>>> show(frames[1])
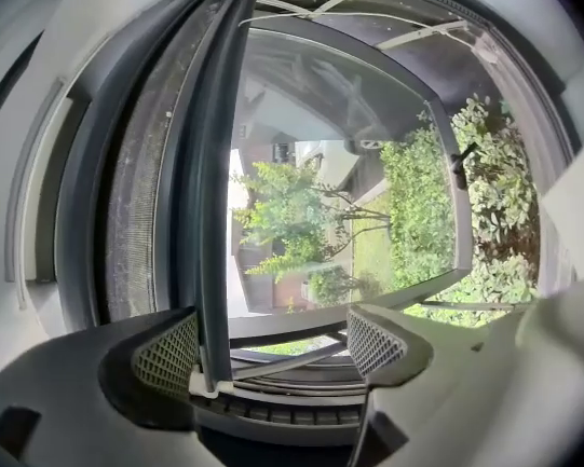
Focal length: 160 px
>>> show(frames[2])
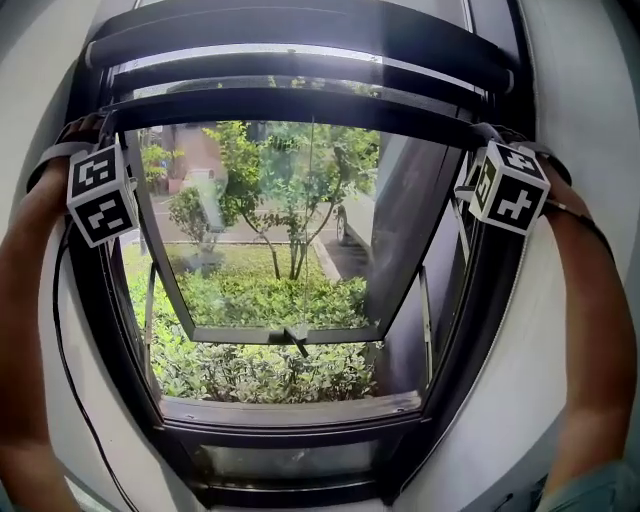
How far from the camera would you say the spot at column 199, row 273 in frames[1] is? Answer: 0.074 m.
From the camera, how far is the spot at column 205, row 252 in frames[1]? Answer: 0.076 m.
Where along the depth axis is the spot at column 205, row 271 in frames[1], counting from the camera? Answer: 0.075 m.
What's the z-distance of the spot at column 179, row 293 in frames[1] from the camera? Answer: 0.075 m.
